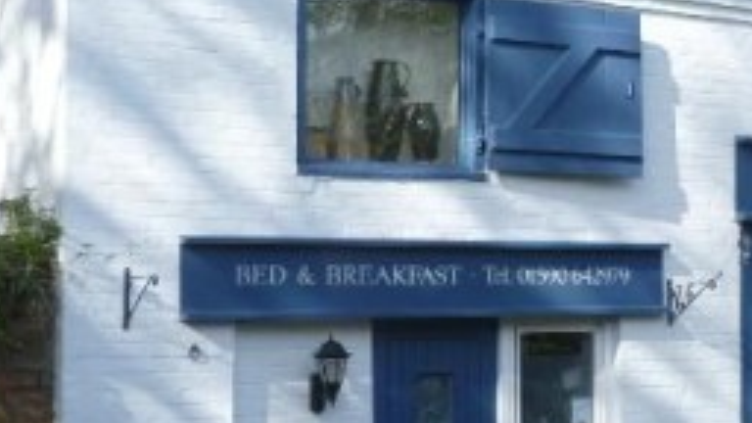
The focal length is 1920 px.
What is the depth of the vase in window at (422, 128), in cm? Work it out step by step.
Edge pixels: (423, 101), (423, 163)
Real span: about 37.0 cm
Span in pixels = 163 - 101 = 62 px
Distance from the camera = focal length * real span / span in pixels = 1920 * 37.0 / 62 = 1145.8 cm
